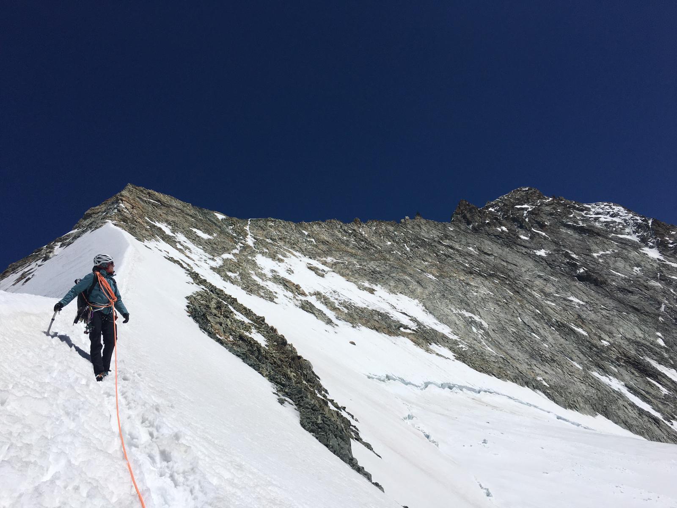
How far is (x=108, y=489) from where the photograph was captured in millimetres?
3318

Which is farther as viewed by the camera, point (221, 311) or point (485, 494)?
point (221, 311)

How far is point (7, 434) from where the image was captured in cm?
337

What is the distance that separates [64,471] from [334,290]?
36.3m

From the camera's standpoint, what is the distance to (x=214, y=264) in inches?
1230

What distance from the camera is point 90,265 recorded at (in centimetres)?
1445

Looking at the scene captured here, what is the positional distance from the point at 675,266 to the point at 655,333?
2703 cm

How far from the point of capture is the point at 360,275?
4559 cm

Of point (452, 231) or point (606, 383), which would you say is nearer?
point (606, 383)

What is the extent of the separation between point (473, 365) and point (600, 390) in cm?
1648

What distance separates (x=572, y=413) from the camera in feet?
105

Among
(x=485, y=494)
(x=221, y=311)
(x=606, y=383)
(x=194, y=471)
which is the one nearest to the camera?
(x=194, y=471)

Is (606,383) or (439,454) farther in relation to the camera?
(606,383)

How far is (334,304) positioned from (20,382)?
105 feet

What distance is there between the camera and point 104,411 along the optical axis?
4.61 m

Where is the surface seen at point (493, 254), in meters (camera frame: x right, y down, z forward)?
(32.11, 0.04, 71.25)

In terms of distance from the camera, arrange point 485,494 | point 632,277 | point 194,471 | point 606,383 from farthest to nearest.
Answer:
point 632,277 > point 606,383 > point 485,494 > point 194,471

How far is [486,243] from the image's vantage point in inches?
2948

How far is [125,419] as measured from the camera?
462 centimetres

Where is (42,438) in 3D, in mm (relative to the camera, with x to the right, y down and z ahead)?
(-3091, 1925, 3584)

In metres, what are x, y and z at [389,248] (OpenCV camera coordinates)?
(8.92, -0.92, 59.56)

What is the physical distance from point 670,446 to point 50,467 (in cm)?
2605

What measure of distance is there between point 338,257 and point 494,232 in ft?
155
